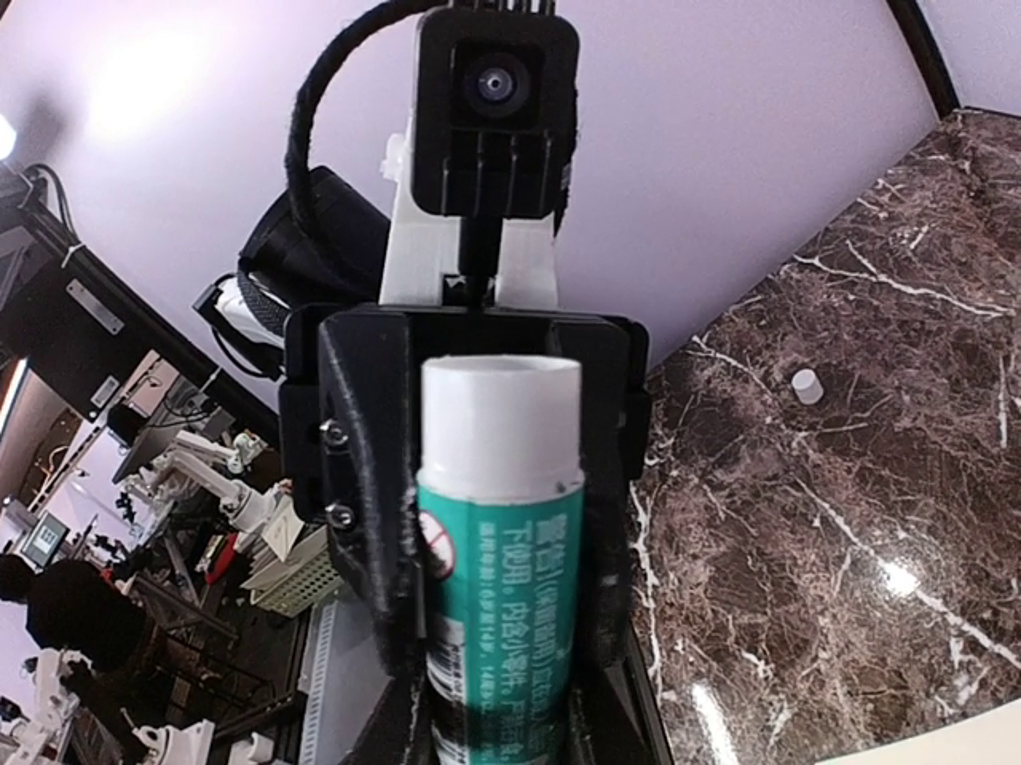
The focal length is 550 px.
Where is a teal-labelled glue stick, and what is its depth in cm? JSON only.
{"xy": [501, 482], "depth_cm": 6.5}
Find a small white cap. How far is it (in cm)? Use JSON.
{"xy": [806, 383], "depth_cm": 42.9}
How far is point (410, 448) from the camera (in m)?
0.092
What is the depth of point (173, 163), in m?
0.516
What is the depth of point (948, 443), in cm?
30.6
